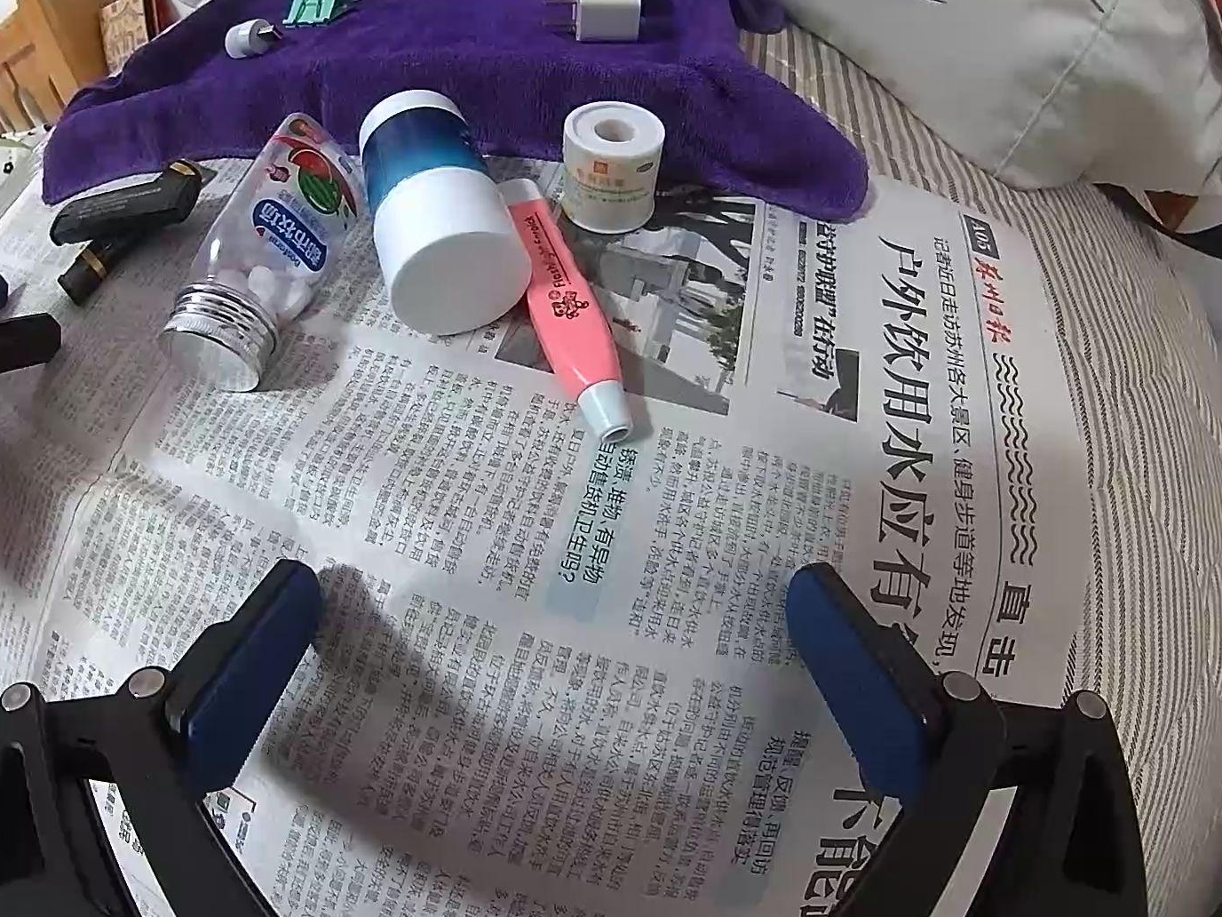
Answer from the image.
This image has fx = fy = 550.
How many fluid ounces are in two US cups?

Two US cups equal 16 US fluid ounces.

Measured side to side, is the pink tube at pixel 565,302 larger than 1.4 inches?

No

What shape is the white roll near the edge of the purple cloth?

It is a short cylinder with a round hole through its middle.

What is the direct line distance between the pink tube at pixel 565,302 and the tape roll at pixel 613,164?

About 1.6 inches.

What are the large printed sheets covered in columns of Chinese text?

Newspaper pages

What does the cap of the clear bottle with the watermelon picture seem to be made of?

It seems to be made of shiny silver metal.

